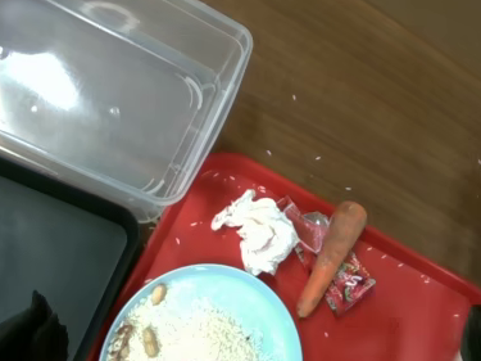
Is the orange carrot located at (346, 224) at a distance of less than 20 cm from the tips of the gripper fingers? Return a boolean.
False
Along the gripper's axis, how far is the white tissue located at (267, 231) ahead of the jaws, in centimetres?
27.4 cm.
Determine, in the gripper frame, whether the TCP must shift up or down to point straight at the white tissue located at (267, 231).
Down.
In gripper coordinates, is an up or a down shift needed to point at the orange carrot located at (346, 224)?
Down.
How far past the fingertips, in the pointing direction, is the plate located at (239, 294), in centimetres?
24.7 cm.
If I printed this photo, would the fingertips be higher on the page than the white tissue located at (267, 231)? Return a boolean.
False.
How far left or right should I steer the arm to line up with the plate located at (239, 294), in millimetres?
Left 24 mm.
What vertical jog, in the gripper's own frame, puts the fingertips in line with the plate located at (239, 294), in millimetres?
Down 209 mm.
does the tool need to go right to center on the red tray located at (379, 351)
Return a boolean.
True
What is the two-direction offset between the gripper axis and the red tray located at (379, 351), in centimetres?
Right 12.4 cm, down 29.1 cm.
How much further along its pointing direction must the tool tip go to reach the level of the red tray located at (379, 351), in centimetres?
25.0 cm.
